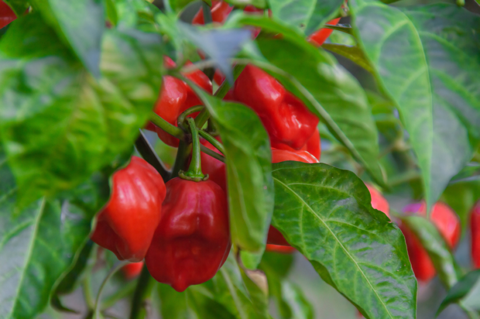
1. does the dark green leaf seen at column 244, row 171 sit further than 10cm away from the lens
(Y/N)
Y
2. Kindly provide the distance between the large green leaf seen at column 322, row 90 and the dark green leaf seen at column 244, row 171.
4.3cm
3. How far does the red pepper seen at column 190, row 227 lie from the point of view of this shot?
30.2cm
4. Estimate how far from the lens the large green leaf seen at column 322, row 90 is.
25.4cm
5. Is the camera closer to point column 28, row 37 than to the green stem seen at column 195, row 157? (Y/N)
Y
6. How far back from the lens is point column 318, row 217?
29.7cm
